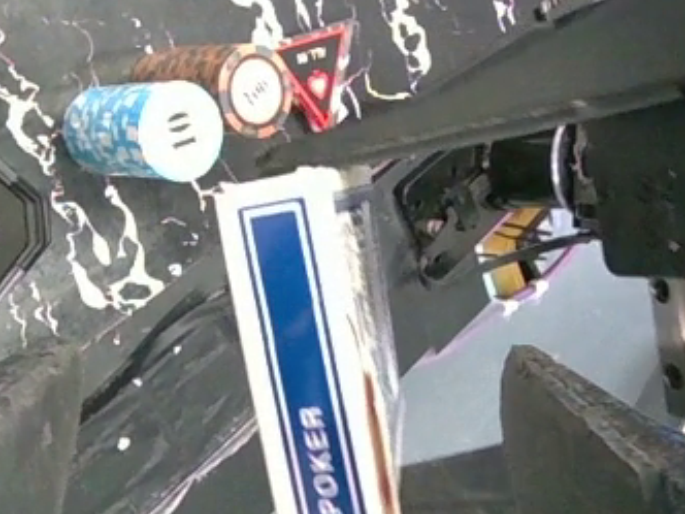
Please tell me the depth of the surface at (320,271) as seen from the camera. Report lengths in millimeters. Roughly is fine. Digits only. 146
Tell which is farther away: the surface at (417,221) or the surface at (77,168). surface at (417,221)
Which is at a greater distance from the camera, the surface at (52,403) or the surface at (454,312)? surface at (454,312)
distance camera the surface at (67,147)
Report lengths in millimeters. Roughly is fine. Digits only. 391
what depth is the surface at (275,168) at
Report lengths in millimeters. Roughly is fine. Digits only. 174
